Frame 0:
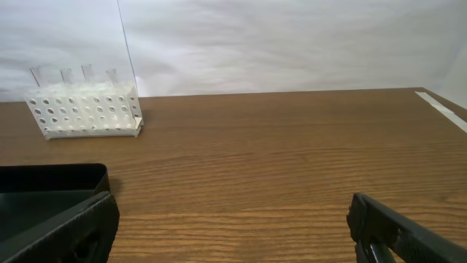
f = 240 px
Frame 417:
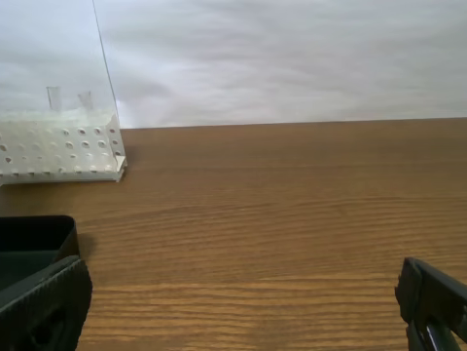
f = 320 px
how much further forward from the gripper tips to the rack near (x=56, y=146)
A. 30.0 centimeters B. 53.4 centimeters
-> A.
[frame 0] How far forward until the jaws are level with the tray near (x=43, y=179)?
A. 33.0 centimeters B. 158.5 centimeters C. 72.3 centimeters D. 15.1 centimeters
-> D.
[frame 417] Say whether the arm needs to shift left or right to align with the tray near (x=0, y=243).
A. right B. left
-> B.
